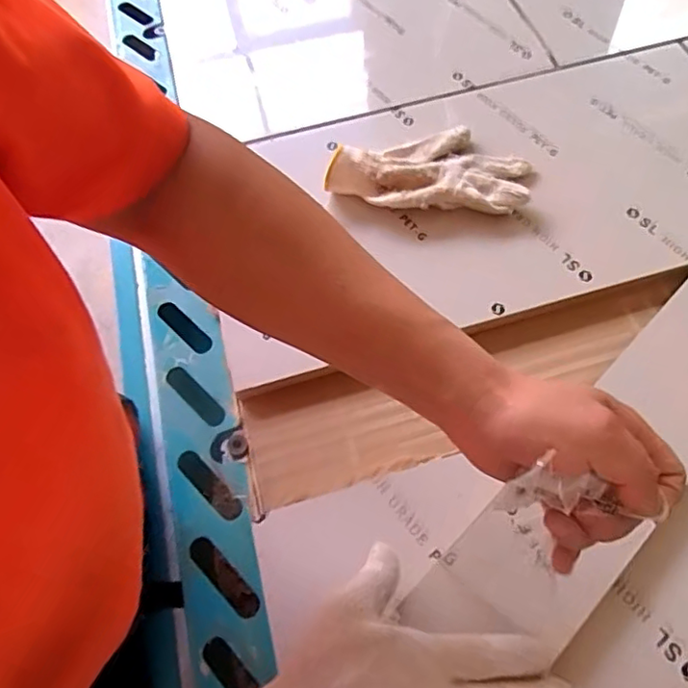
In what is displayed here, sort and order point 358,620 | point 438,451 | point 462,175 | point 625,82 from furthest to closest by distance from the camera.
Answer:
point 625,82
point 462,175
point 438,451
point 358,620

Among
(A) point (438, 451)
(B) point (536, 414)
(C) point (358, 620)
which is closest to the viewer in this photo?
(B) point (536, 414)

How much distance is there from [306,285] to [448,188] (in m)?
0.316

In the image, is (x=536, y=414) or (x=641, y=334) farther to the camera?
(x=641, y=334)

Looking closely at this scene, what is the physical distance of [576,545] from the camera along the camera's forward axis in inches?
13.17

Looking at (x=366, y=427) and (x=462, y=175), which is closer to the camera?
(x=366, y=427)

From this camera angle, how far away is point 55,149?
280mm

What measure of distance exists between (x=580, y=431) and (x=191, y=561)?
1.170 feet

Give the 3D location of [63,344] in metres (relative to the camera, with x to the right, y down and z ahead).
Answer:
(-0.140, 0.000, 0.309)

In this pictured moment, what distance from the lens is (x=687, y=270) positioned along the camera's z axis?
56.4cm

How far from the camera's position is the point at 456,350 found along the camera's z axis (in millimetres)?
325

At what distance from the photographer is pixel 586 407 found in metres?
0.301

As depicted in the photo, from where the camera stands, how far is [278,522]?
1.607ft

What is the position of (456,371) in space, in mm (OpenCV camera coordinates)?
(60, 15, 321)

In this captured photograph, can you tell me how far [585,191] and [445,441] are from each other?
30.8 cm

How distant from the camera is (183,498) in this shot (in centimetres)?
53.8

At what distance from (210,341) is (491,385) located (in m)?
0.353

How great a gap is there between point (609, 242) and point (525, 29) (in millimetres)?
327

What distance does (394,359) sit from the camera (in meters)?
0.324

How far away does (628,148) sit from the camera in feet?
2.085

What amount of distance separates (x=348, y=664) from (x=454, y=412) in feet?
0.553

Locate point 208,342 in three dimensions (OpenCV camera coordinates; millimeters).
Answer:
(-132, -2, 600)

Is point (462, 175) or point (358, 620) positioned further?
point (462, 175)
